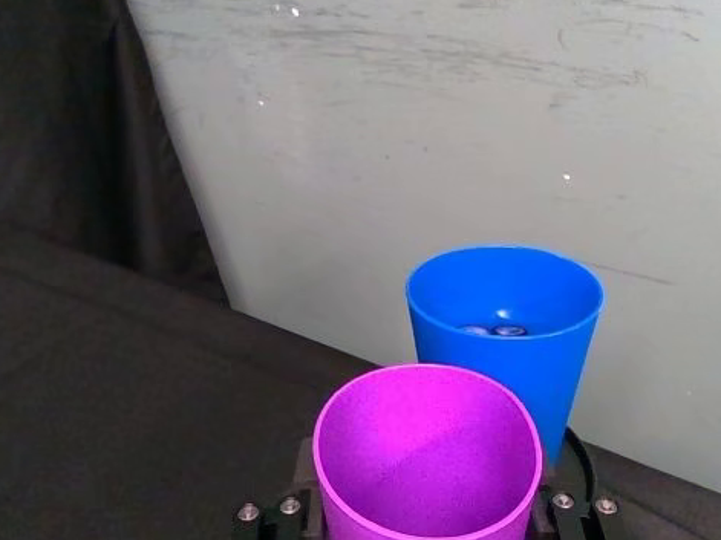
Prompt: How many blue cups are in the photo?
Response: There is one blue cup.

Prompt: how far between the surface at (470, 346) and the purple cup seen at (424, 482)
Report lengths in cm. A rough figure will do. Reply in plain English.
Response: They're about 6 cm apart.

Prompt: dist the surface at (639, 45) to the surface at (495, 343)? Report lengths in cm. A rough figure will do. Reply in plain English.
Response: 39 cm or so.

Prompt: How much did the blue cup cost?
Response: Can't tell from the photo

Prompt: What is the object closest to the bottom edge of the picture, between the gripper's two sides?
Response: A purple cup

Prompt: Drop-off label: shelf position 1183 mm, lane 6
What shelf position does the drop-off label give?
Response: 1183 mm

